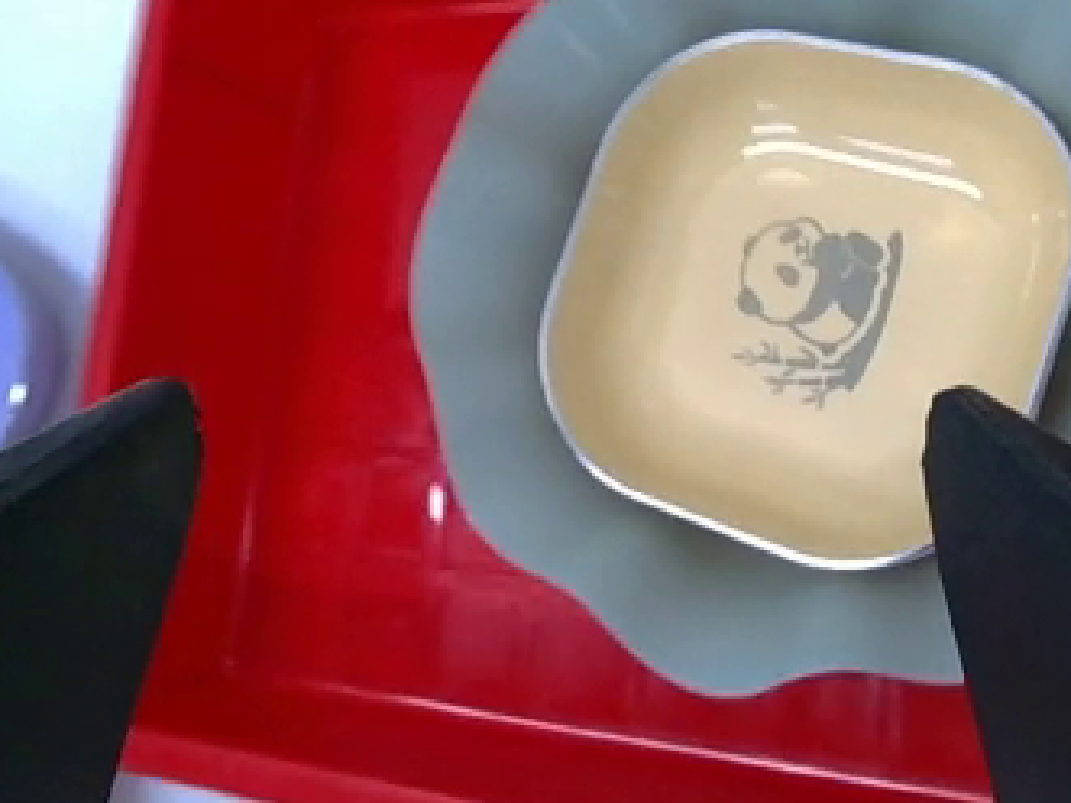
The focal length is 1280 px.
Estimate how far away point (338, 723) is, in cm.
40.8
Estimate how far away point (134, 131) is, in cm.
43.2
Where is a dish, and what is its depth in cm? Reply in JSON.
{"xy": [823, 234], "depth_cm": 38.7}
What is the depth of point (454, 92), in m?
0.472
